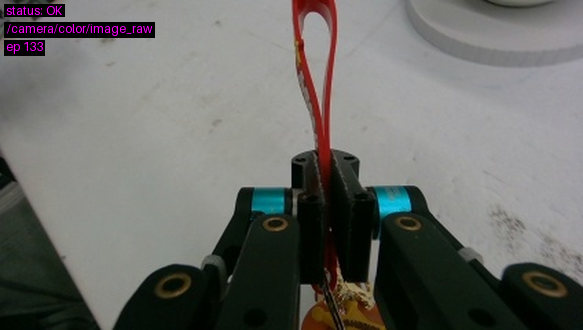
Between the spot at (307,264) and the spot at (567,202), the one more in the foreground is the spot at (307,264).
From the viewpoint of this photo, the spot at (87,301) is 8.2in away.
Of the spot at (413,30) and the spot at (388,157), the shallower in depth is the spot at (388,157).
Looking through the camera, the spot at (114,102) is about 12.2in away.
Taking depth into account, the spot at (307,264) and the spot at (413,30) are 9.9in apart.
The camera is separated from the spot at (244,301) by 1.9in.
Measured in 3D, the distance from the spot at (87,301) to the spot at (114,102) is 7.7in.
